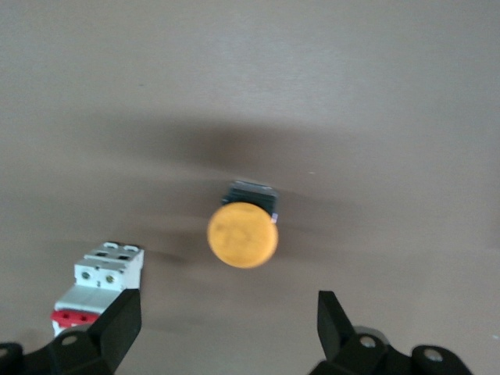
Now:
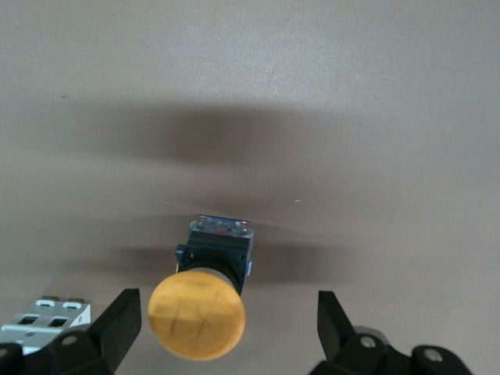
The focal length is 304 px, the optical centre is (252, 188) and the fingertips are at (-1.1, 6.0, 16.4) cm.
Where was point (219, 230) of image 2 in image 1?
[252, 190]
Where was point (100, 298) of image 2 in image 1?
[152, 245]
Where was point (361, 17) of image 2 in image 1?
[366, 35]
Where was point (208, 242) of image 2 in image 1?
[244, 195]
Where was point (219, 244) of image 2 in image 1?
[252, 197]
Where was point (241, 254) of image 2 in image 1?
[269, 204]
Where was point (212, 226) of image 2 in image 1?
[246, 187]
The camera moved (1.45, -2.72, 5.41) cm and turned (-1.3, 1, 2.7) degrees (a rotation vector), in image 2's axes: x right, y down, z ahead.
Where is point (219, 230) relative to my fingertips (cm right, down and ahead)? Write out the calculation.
In image 1: (252, 190)
Lens distortion: small
Corrected for the turn = (252, 190) rotated by (1.3, -1, -2.7) degrees = (247, 183)
Parallax in y = 183 - 230 = -47 px
Pixels from centre = 183 - 188 = -5 px
Depth = (focal length * move down - pixels from centre * move ahead) / parallax = (304 * (-2.72) - (-5) * 5.41) / (-47) = (-826.88 - (-27.05)) / (-47) = -799.83 / (-47) = 17.0 cm
Right of the camera = (x - centre x) * depth / focal length = (219 - 252) * 17.0 / 304 = -1.8 cm
Down from the camera = (y - centre y) * depth / focal length = (230 - 188) * 17.0 / 304 = 2.3 cm
From the fingertips = (right, down, depth) - fingertips = (-1.8, 2.3, 17.0) - (-1.1, 6.0, 16.4) = (-0.7, -3.7, 0.6) cm
Would the fingertips close on that exact spot? no
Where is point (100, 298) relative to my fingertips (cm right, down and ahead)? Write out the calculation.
In image 1: (152, 245)
Lens distortion: small
Corrected for the turn = (152, 245) rotated by (1.3, -1, -2.7) degrees = (149, 243)
Parallax in y = 243 - 298 = -55 px
Pixels from centre = 243 - 188 = 55 px
Depth = (focal length * move down - pixels from centre * move ahead) / parallax = (304 * (-2.72) - 55 * 5.41) / (-55) = (-826.88 - 297.55) / (-55) = -1124.43 / (-55) = 20.4 cm
Right of the camera ~ -10.3 cm
Down from the camera ~ 7.5 cm
From the fingertips = (right, down, depth) - fingertips = (-10.3, 7.5, 20.4) - (-1.1, 6.0, 16.4) = (-9.2, 1.5, 4.0) cm
Would the fingertips close on that exact spot? no
